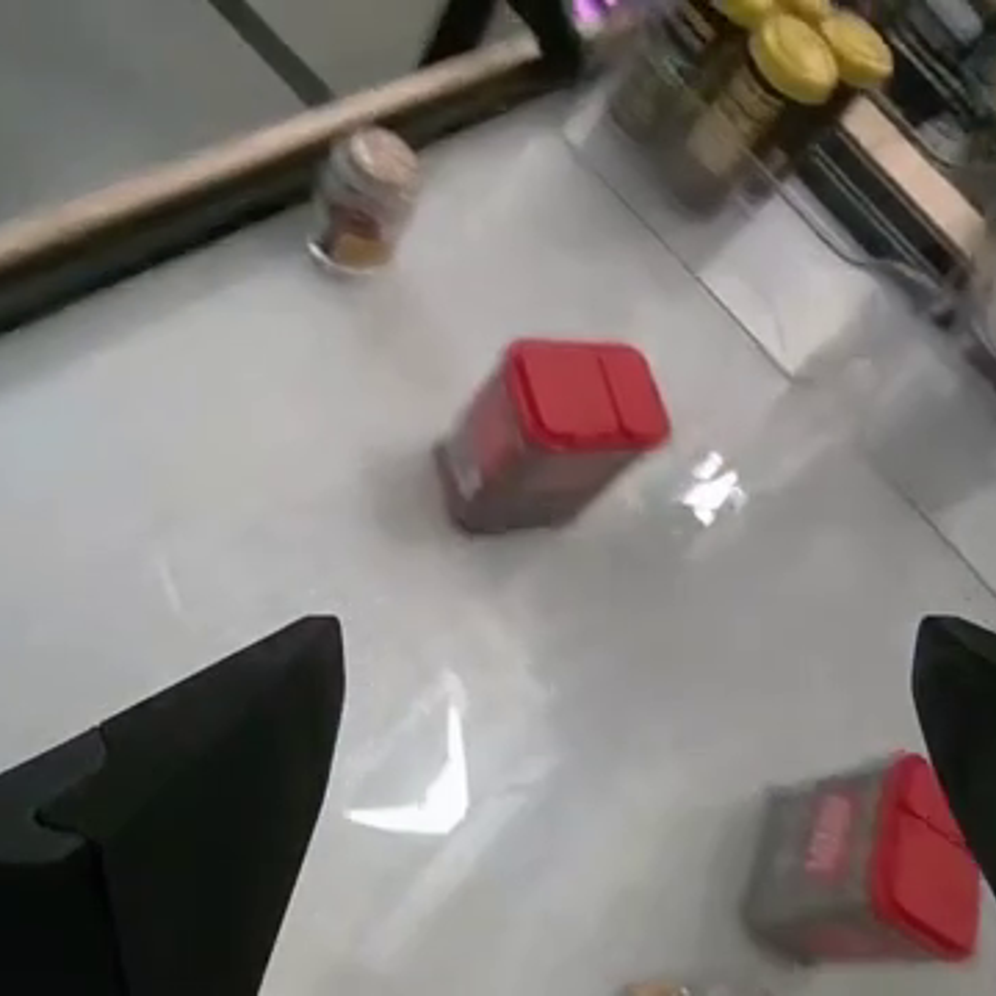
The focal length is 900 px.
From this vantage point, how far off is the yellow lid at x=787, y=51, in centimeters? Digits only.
47.9
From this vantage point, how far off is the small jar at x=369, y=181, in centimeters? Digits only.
37.6
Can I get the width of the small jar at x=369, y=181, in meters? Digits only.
0.040
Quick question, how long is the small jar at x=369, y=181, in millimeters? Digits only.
65
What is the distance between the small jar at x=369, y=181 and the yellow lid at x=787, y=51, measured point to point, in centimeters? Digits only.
25.1
